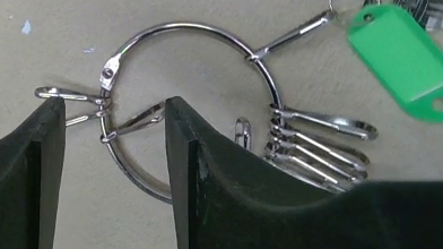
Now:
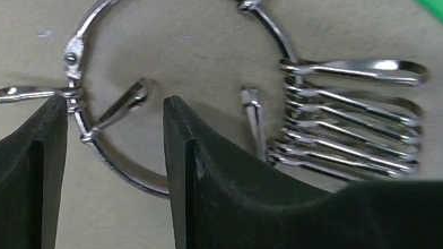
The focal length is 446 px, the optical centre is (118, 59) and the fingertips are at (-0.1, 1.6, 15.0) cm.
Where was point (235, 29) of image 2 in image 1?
[240, 75]
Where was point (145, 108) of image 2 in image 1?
[159, 126]
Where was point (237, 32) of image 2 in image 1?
[242, 77]
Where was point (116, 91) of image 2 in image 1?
[137, 106]
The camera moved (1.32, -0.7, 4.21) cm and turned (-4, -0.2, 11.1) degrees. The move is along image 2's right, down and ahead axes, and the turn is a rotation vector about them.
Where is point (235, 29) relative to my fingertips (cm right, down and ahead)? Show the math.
Match in image 1: (240, 75)
Lens distortion: small
Corrected for the turn = (240, 75) rotated by (4, 0.2, -11.1) degrees = (240, 20)
Parallax in y = 20 - 29 = -9 px, too small to triangulate
Depth by eye ≈ 14.6 cm
Right of the camera = (x - centre x) × depth / focal length = (235 - 118) × 14.6 / 446 = 3.8 cm
Down from the camera = (y - centre y) × depth / focal length = (29 - 59) × 14.6 / 446 = -1.0 cm
Offset = (right, down, depth) - fingertips = (3.8, -1.0, 14.6) - (-0.1, 1.6, 15.0) = (3.9, -2.6, -0.4) cm
Between the fingers? no
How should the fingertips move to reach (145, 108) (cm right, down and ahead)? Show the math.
Match in image 1: (159, 126)
Lens distortion: small
Corrected for the turn = (159, 126) rotated by (4, 0.2, -11.1) degrees = (169, 85)
Parallax in x = 169 - 145 = 24 px
Pixels from centre = 169 - 118 = 51 px
Depth = (focal length × move right - pixels from centre × move ahead) / parallax = (446 × 1.32 - 51 × 4.21) / 24 = (588.72 - 214.71) / 24 = 374.01 / 24 = 15.6 cm
Right of the camera = (x - centre x) × depth / focal length = (145 - 118) × 15.6 / 446 = 0.9 cm
Down from the camera = (y - centre y) × depth / focal length = (108 - 59) × 15.6 / 446 = 1.7 cm
Offset = (right, down, depth) - fingertips = (0.9, 1.7, 15.6) - (-0.1, 1.6, 15.0) = (1.0, 0.1, 0.6) cm
Between the fingers? yes
